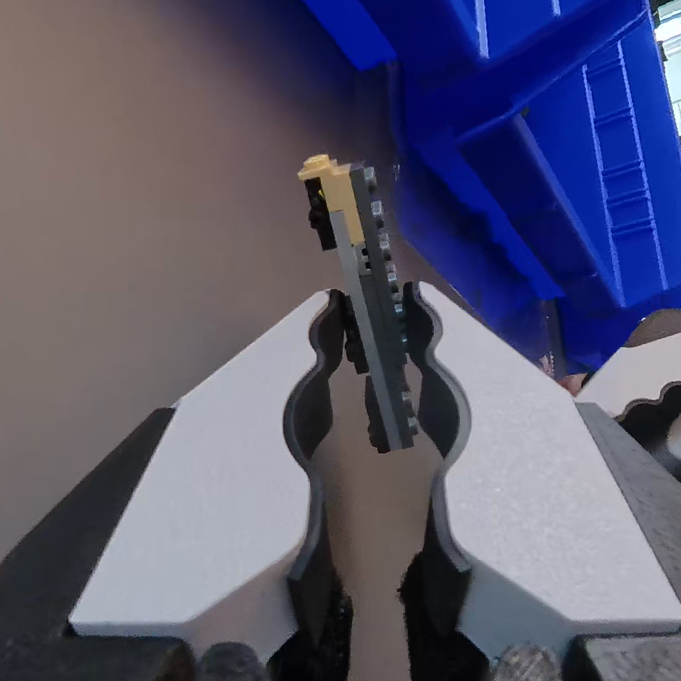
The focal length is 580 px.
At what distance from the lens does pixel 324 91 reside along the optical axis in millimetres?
213

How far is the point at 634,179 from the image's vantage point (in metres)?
0.387

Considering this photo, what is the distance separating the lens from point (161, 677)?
0.060 meters

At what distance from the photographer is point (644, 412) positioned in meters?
0.195

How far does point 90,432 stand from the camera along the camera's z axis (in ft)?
0.367

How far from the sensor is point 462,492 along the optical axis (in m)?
0.078

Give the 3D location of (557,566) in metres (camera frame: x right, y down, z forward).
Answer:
(0.026, 0.027, 0.067)

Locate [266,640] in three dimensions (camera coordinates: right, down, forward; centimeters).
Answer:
(-0.9, 3.7, 7.1)

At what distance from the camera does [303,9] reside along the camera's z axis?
0.213 metres

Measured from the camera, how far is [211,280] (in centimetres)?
14.6

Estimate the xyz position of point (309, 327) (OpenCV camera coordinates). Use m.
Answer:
(-0.005, -0.002, 0.115)

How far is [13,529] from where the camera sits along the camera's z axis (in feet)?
0.320

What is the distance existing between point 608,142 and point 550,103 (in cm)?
6.4
